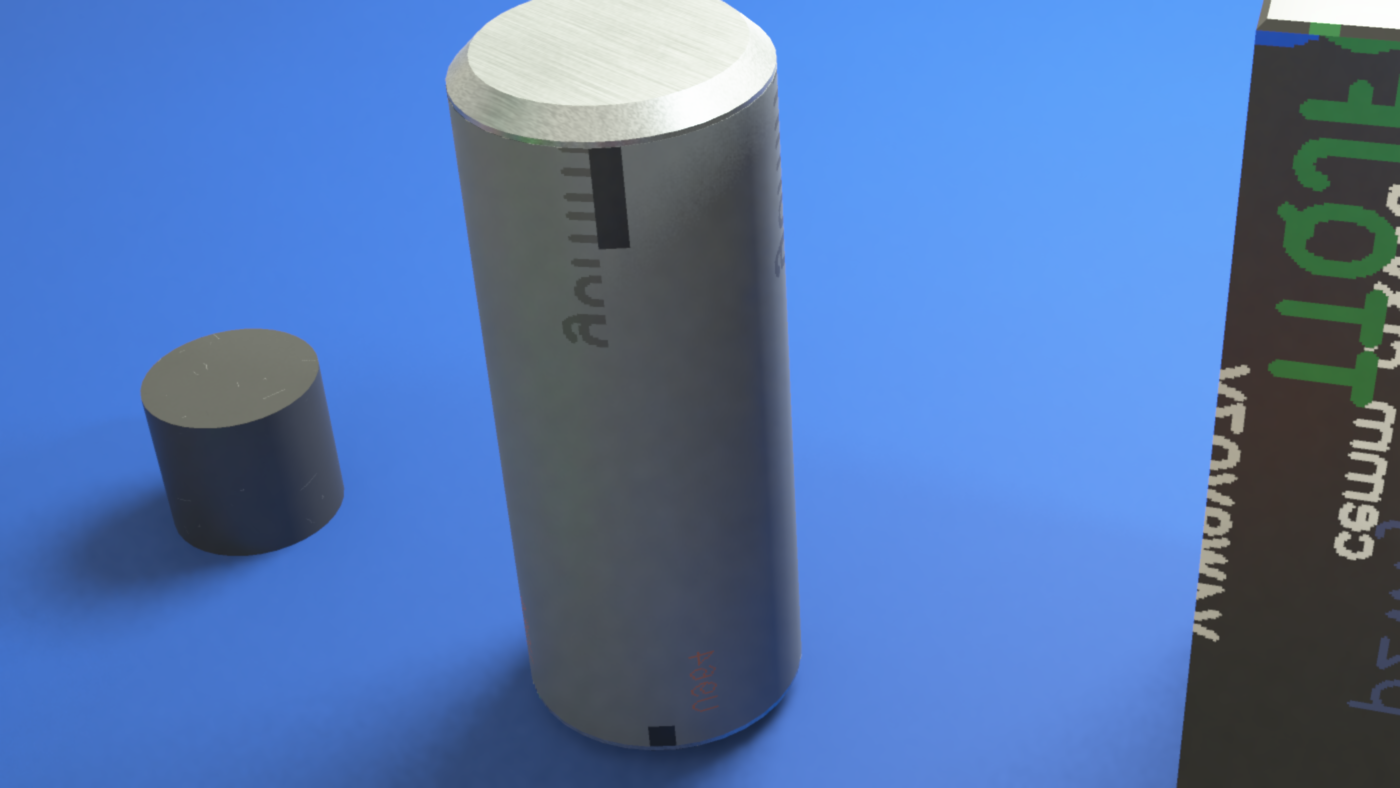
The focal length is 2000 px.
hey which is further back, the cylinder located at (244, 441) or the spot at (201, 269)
the spot at (201, 269)
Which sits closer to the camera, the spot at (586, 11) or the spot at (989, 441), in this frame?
the spot at (586, 11)
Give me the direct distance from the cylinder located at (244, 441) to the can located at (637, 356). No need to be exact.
approximately 13 cm
